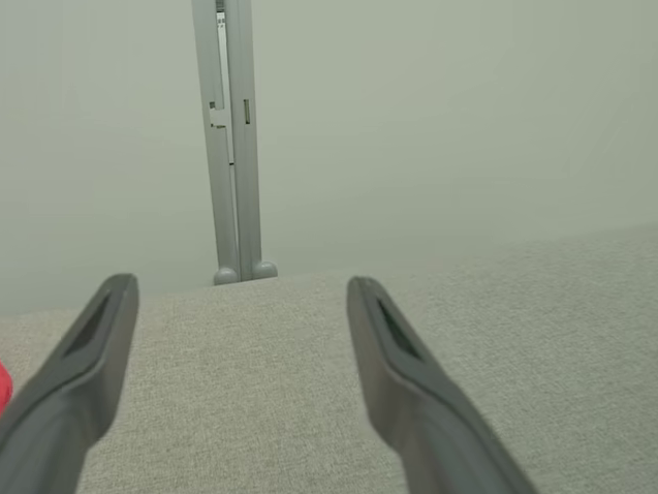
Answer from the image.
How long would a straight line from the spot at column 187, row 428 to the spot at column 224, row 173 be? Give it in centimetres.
52.3 cm
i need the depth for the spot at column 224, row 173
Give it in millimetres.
762 mm
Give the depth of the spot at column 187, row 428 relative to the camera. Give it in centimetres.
29.5 cm
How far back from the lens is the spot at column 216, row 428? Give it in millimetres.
297 mm
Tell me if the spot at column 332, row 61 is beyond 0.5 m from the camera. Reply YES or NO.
YES
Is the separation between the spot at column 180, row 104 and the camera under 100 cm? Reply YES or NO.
YES
